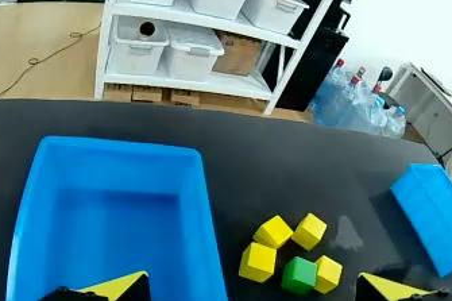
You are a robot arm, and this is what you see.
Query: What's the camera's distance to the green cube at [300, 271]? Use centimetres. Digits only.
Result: 29.7
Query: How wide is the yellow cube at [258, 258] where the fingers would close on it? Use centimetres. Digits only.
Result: 3.6
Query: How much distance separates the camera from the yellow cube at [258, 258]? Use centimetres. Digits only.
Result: 29.0
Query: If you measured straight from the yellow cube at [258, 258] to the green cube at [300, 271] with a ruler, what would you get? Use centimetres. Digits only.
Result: 5.1
